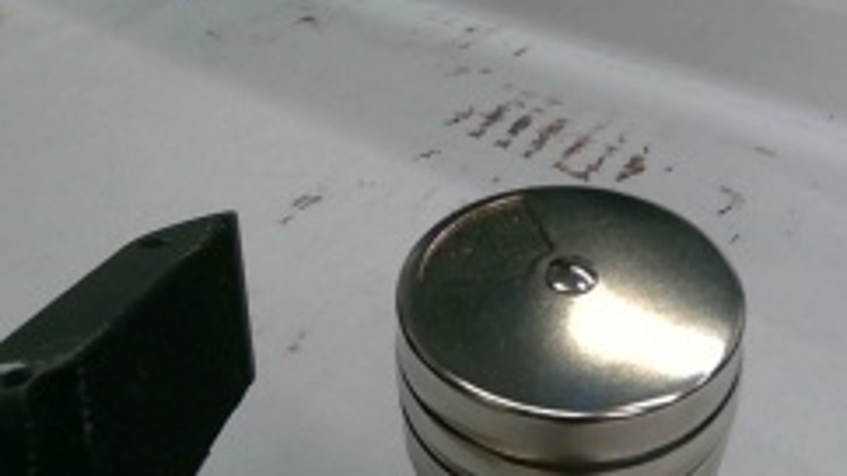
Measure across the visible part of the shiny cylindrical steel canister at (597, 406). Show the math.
Physical size ≈ 3.7 cm
Opposite edges: (404, 406), (733, 406)
Size in the image = 733 - 404 = 329 px
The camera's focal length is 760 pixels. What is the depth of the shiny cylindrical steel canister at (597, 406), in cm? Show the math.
Distance = focal length × physical size / size in the image = 760 × 3.7 / 329 = 8.5 cm
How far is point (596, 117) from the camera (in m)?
0.28
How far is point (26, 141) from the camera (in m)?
0.26
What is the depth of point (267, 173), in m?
0.25
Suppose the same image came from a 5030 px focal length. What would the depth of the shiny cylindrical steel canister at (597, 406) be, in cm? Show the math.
Distance = focal length × physical size / size in the image = 5030 × 3.7 / 329 = 56.6 cm
